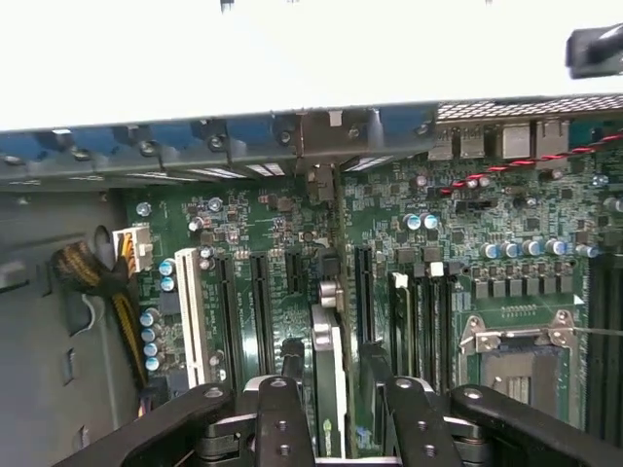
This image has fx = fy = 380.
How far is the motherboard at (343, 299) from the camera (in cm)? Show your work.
Physical size ≈ 27.0 cm
Edges: (144, 327), (588, 266)
Size in the image = √((588 − 144)² + (327 − 266)²) = 448 px
Distance = focal length × physical size ÷ size in the image = 380 × 27.0 ÷ 448 = 22.9 cm
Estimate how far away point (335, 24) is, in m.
0.071
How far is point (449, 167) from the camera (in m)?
0.222
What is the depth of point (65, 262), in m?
0.156
